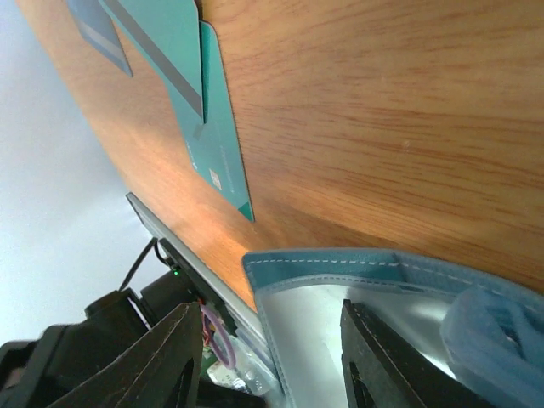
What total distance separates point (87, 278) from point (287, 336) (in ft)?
2.20

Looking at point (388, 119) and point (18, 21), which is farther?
point (18, 21)

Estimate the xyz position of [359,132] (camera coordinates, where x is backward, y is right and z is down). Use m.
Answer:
(-0.069, 0.019, -0.014)

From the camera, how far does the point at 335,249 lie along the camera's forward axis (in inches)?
3.60

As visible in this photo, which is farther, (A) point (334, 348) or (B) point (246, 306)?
(B) point (246, 306)

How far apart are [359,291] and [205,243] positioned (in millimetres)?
205

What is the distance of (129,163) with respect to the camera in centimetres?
39.4

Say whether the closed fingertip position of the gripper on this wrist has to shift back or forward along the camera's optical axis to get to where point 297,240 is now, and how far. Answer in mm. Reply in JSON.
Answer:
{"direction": "forward", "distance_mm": 29}

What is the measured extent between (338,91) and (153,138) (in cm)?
18.2

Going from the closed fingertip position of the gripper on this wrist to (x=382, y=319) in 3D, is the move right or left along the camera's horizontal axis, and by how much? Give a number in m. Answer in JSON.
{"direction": "right", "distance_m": 0.030}

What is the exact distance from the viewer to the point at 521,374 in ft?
0.18

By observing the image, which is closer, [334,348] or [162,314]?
[334,348]

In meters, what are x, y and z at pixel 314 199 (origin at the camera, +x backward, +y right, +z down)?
(-0.099, 0.013, -0.001)

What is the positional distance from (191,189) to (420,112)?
17.6 centimetres

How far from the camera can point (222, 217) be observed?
0.628 ft

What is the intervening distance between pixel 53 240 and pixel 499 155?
2.370ft

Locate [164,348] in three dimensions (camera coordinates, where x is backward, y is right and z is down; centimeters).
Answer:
(-6.9, -2.2, 3.1)

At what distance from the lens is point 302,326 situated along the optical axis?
0.12 meters

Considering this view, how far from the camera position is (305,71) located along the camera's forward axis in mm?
72

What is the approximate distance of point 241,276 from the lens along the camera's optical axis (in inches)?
9.27

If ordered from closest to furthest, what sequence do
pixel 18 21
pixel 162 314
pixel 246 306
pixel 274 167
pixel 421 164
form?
pixel 421 164, pixel 274 167, pixel 246 306, pixel 162 314, pixel 18 21

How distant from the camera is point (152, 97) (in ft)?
0.57

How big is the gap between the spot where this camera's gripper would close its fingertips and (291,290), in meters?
0.02

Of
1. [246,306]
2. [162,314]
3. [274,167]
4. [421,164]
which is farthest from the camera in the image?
[162,314]

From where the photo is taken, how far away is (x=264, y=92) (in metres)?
0.09

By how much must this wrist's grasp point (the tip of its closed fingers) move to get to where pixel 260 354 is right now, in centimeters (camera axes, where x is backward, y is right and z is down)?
(-23.9, -1.0, 11.9)
